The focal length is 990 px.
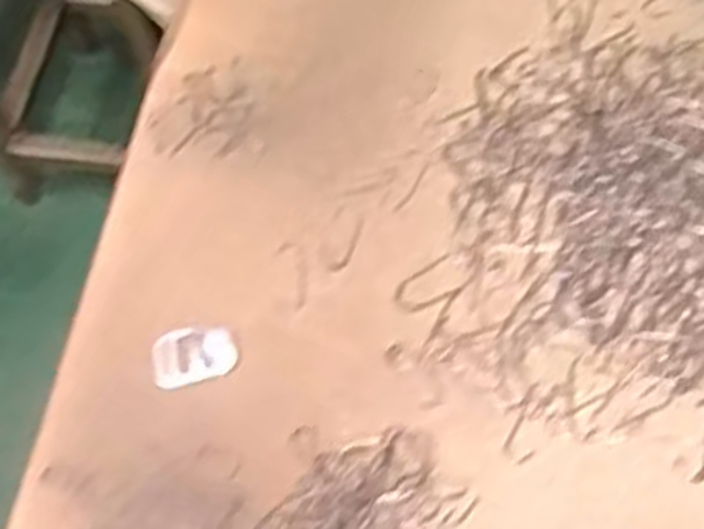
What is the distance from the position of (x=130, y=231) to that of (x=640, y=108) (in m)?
0.291

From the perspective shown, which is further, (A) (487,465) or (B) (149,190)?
(B) (149,190)

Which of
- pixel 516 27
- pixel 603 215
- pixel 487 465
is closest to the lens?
pixel 487 465

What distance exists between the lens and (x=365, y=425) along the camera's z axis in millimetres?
483

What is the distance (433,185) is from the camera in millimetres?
545

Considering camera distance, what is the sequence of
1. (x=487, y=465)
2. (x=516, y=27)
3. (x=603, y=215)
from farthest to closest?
(x=516, y=27) > (x=603, y=215) > (x=487, y=465)

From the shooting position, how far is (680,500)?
45.5 centimetres

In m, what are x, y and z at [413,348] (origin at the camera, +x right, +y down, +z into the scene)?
(0.031, 0.042, 0.499)

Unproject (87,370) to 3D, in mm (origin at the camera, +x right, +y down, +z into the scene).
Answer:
(-130, 53, 504)

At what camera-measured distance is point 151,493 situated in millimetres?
476

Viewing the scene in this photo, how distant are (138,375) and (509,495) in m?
0.192

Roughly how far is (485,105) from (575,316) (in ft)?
0.459

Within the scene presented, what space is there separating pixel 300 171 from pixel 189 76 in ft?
0.300

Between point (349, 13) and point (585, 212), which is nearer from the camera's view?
point (585, 212)

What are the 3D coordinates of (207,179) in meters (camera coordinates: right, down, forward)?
(-0.079, -0.047, 0.554)

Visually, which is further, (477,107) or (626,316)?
(477,107)

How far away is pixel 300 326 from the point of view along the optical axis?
1.674 ft

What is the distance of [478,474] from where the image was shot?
0.468m

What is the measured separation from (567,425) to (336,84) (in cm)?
24.1

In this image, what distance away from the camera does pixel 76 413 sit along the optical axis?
0.496 meters

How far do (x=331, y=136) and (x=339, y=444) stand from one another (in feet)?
0.595

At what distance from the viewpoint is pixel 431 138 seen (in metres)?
0.556

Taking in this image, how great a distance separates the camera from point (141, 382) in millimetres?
501
